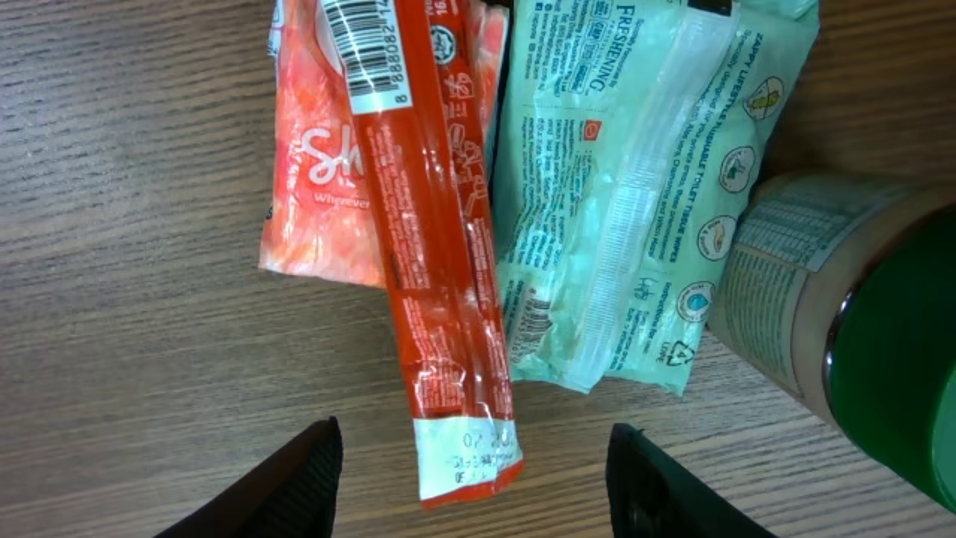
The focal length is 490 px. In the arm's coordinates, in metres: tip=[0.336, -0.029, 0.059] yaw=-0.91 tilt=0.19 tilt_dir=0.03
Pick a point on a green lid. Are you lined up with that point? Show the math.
Green lid: at (894, 351)
Going straight down, the gripper lands at: (463, 390)
Offset right in the picture ≈ 0.080 m
Offset up in the picture ≈ 0.019 m
Picture right, in the arm's axes = (cos(yaw), sin(yaw)) = (cos(-0.91), sin(-0.91)) = (0.614, -0.790)
Picture up, in the arm's axes = (-sin(yaw), cos(yaw)) = (0.790, 0.614)
Move = offset right × picture right + offset up × picture up = 0.080 × (0.614, -0.790) + 0.019 × (0.790, 0.614) = (0.064, -0.052) m
Target = tip + move = (0.336, -0.029) + (0.064, -0.052) = (0.400, -0.081) m
Distance to move = √(0.064² + (-0.052)²) = 0.082 m
Lined up (within 0.02 m)? 0.082 ≥ 0.02, so no
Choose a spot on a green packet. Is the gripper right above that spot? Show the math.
Green packet: at (652, 81)
Going straight down, the gripper lands at: (463, 390)
Offset right in the picture ≈ 0.049 m
Offset up in the picture ≈ 0.071 m
Picture right, in the arm's axes = (cos(yaw), sin(yaw)) = (cos(-0.91), sin(-0.91)) = (0.614, -0.790)
Picture up, in the arm's axes = (-sin(yaw), cos(yaw)) = (0.790, 0.614)
Move = offset right × picture right + offset up × picture up = 0.049 × (0.614, -0.790) + 0.071 × (0.790, 0.614) = (0.086, 0.005) m
Target = tip + move = (0.336, -0.029) + (0.086, 0.005) = (0.422, -0.024) m
Distance to move = √(0.086² + 0.005²) = 0.086 m
Lined up (within 0.02 m)? 0.086 ≥ 0.02, so no
